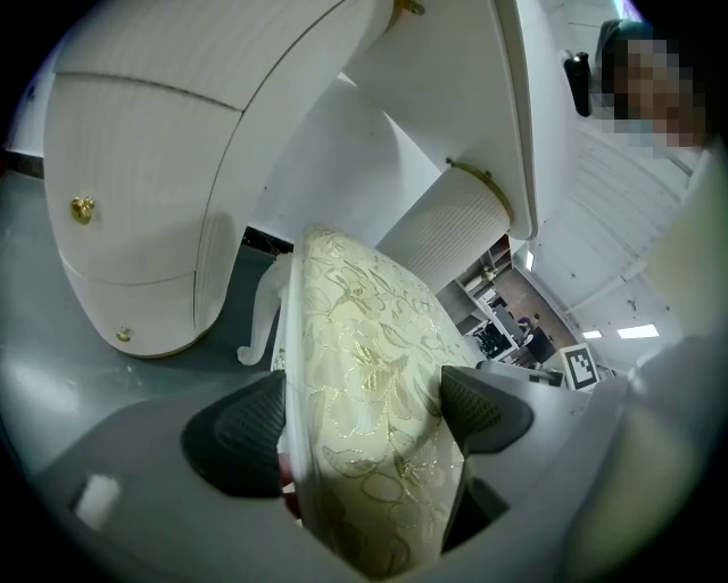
Which is nearer to us in this shot, the spot at pixel <208, 331> or the spot at pixel <377, 146>?
Answer: The spot at pixel <208, 331> is closer to the camera.
Which one is farther, camera-wise: the spot at pixel <221, 361> or the spot at pixel <470, 212>?
Answer: That's the spot at pixel <470, 212>.
Please tell me the depth of the spot at pixel <441, 183> as seen from the camera.
Answer: Somewhere near 17.4 inches.
Guess how far the spot at pixel <211, 208> is from the lens.
Answer: It's about 6.3 inches away.
